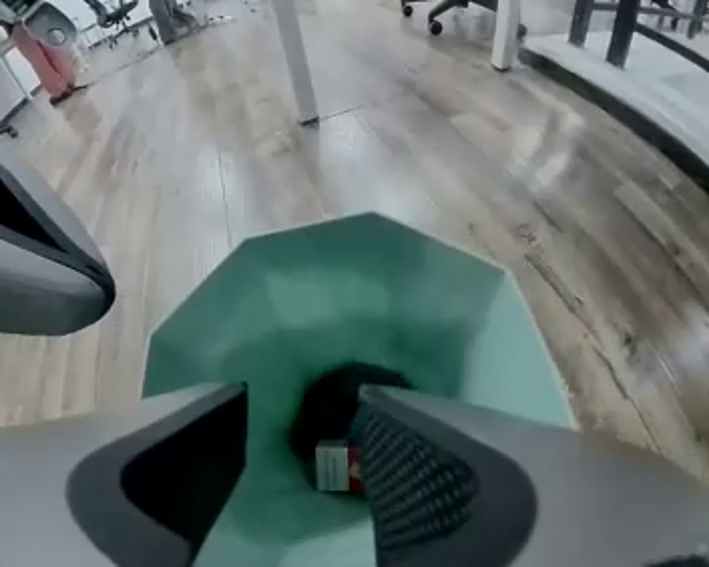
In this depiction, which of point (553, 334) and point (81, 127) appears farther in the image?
point (81, 127)

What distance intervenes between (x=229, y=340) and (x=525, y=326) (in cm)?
19.5

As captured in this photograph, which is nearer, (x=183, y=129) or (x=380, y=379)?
(x=380, y=379)

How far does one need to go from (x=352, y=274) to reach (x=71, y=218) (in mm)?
186

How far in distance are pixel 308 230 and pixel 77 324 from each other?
0.141 m

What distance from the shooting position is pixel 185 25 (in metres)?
1.744

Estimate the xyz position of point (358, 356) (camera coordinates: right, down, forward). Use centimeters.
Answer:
(0.6, 8.7, 36.3)

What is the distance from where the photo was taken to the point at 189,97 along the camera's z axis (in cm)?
96.4

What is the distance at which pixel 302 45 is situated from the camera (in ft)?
1.825

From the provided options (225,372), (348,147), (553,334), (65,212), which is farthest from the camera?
(348,147)

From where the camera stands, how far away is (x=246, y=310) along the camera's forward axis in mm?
222

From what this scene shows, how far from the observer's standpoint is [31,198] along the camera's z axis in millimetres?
74

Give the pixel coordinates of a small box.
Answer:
(334,469)

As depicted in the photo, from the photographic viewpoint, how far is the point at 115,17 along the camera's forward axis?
7.031 feet

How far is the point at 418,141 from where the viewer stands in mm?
652

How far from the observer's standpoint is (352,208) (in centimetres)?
56.6

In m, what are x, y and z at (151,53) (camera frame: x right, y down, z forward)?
(-1.550, -1.783, 1.613)

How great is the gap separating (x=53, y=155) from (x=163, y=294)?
4.137 ft
